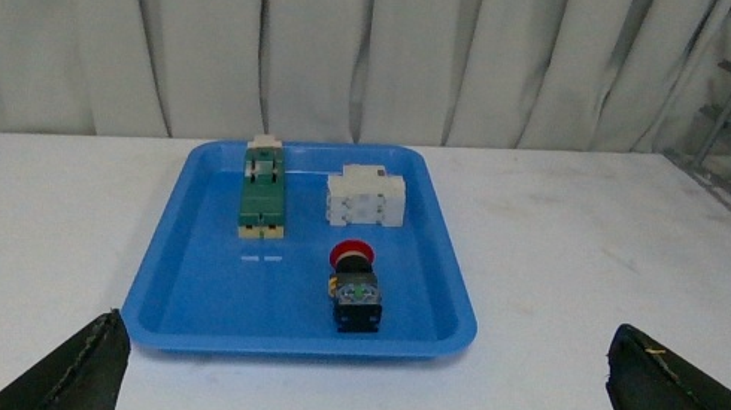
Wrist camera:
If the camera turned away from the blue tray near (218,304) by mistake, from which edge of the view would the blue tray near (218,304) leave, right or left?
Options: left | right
left
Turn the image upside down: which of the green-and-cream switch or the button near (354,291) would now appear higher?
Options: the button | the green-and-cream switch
the button
